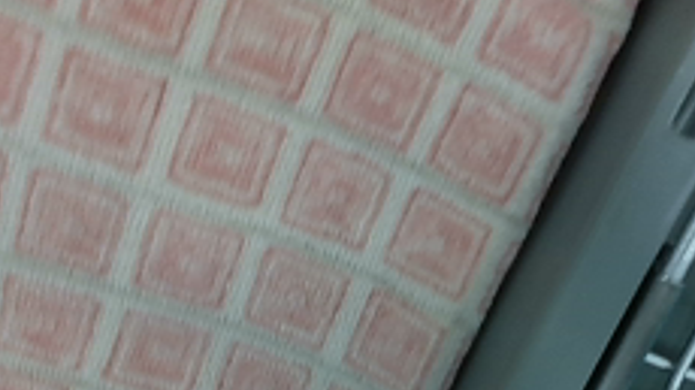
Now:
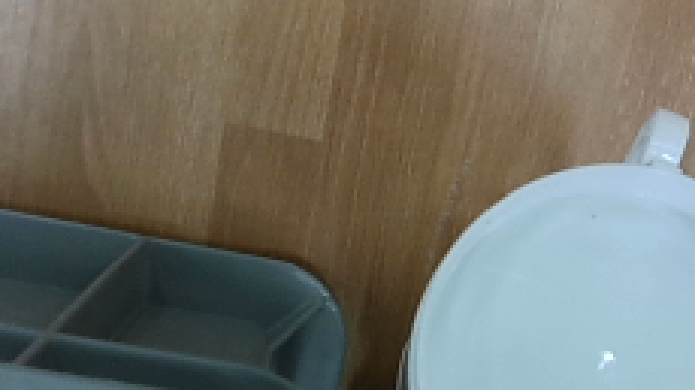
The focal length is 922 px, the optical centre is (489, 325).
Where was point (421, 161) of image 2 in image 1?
out of view
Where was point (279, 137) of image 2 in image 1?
out of view
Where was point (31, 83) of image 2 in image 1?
out of view
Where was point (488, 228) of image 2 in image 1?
out of view
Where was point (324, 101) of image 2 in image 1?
out of view
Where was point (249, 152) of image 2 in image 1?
out of view
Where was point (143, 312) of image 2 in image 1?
out of view
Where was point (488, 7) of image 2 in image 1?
out of view
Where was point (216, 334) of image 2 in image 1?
out of view
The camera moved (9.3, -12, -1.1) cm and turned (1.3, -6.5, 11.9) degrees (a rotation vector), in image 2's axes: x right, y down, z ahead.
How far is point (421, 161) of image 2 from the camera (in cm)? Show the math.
In image 1: out of view, so can't triangulate
Depth ≈ 26.9 cm
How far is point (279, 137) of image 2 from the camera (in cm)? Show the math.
In image 1: out of view, so can't triangulate
Depth ≈ 26.1 cm
